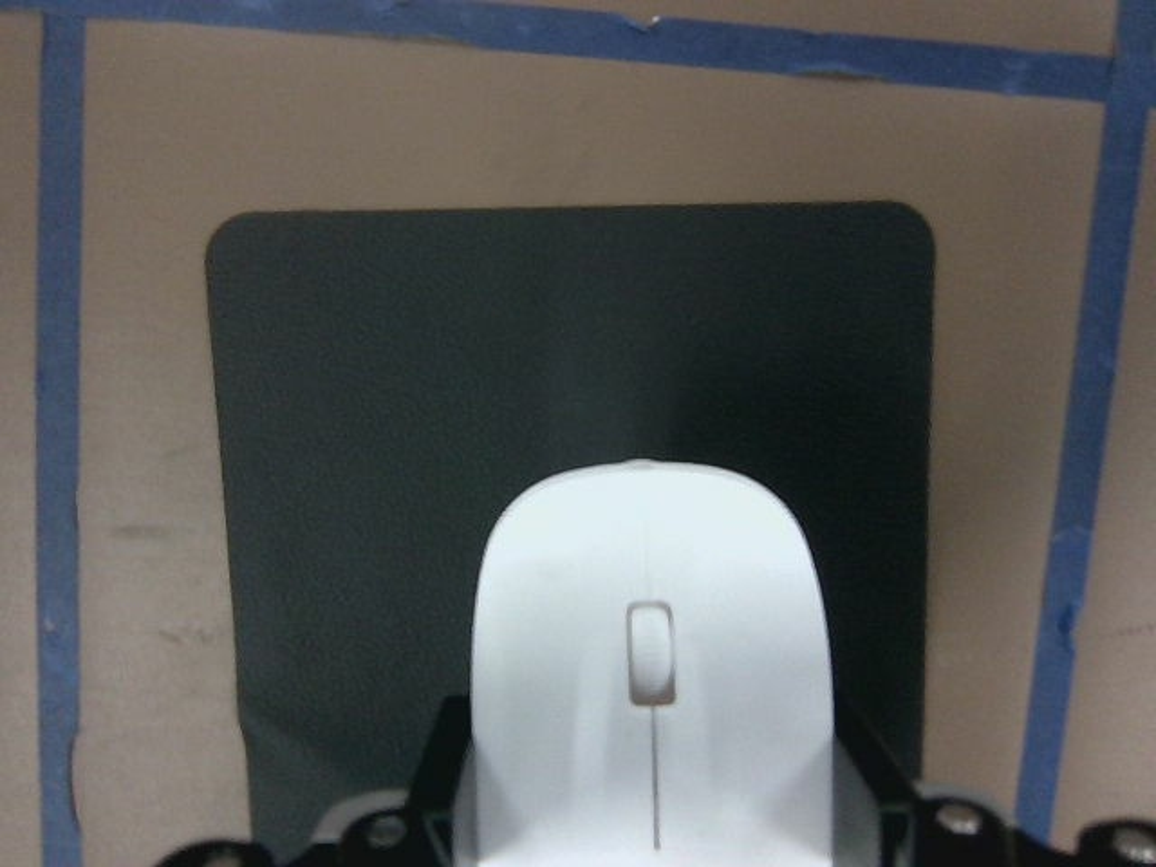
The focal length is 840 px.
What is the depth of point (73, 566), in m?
0.195
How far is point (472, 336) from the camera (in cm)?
19.0
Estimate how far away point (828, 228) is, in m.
0.188
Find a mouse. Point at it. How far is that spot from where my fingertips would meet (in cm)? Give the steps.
Where the fingertips would meet: pixel (643, 735), depth ≈ 16.0 cm
Mouse: pixel (652, 712), depth ≈ 13.6 cm
Ahead = object depth - fingertip depth = 13.6 - 16.0 = -2.4 cm
Right of the fingertips ≈ 0.0 cm
Down from the fingertips ≈ -1.2 cm
Distance = sqrt(ahead^2 + right^2 + down^2) = sqrt((-2.4)^2 + 0.0^2 + (-1.2)^2) = 2.7 cm
